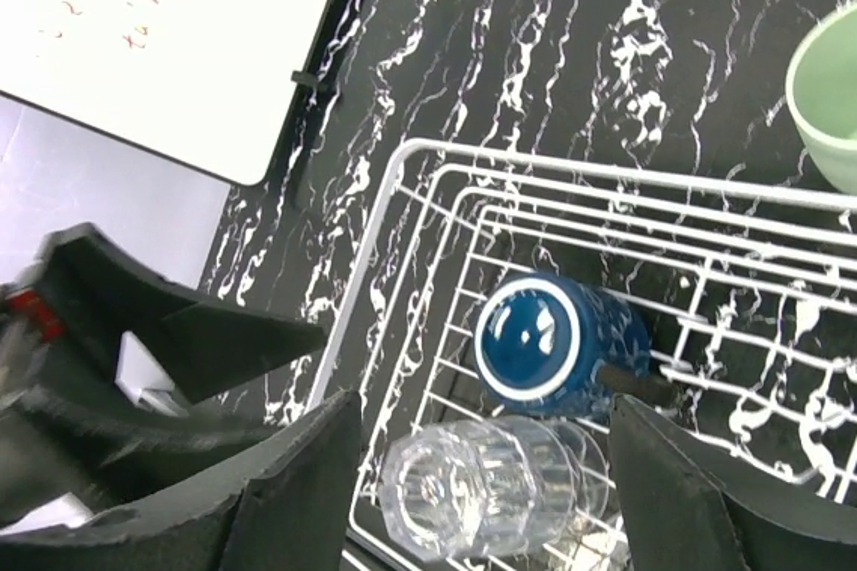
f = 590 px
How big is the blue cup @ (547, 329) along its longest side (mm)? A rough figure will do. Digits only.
113
